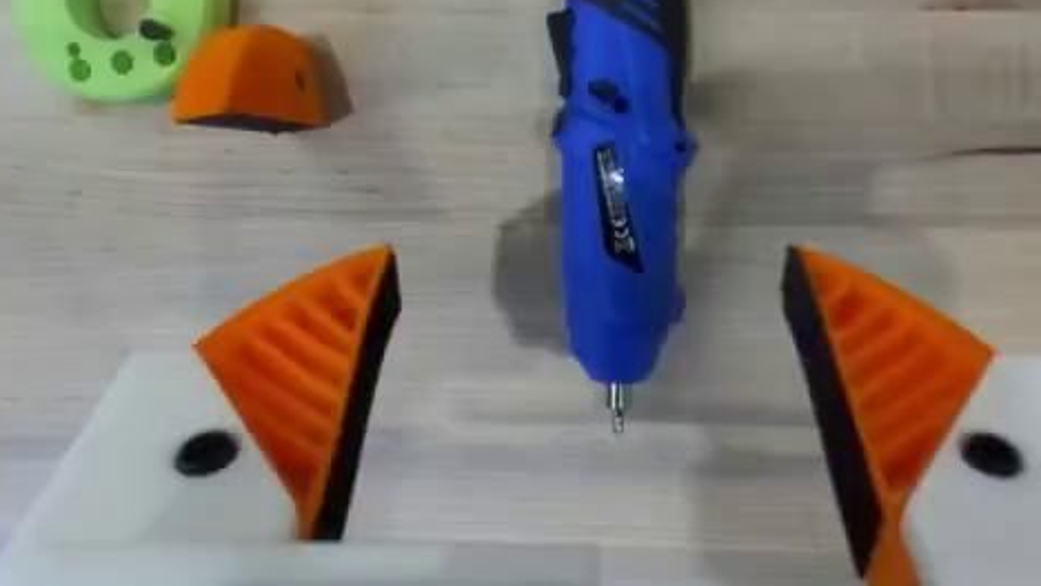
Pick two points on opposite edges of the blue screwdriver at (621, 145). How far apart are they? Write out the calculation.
Actual span ≈ 5.4 cm
Edges: (555, 147), (693, 143)
Apparent span = √((693 - 555)² + (147 - 143)²) = 138 px
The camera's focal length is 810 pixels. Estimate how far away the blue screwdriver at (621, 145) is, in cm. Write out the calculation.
Depth = focal length × actual span / apparent span = 810 × 5.4 / 138 = 31.7 cm
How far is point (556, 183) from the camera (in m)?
0.35
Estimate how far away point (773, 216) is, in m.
0.35
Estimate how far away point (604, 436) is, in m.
0.36
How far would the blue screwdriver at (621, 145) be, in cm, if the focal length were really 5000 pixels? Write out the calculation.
Depth = focal length × actual span / apparent span = 5000 × 5.4 / 138 = 195.7 cm
